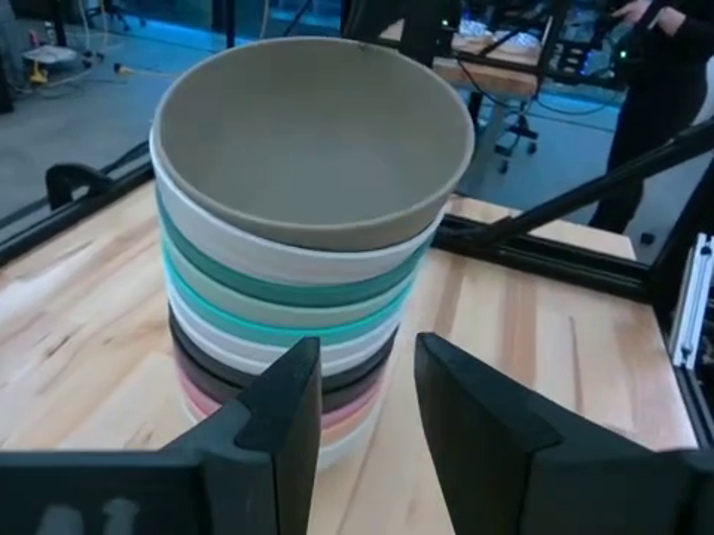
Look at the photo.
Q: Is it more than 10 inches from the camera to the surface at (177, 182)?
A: nope
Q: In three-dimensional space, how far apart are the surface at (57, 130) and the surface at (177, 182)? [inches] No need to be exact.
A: 137 inches
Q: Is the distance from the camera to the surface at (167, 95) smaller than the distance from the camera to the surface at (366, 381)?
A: yep
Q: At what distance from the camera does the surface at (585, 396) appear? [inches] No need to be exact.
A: 19 inches
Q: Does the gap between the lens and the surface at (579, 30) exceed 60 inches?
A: yep
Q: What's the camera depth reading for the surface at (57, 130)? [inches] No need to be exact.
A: 118 inches
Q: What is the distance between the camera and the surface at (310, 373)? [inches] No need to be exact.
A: 3 inches
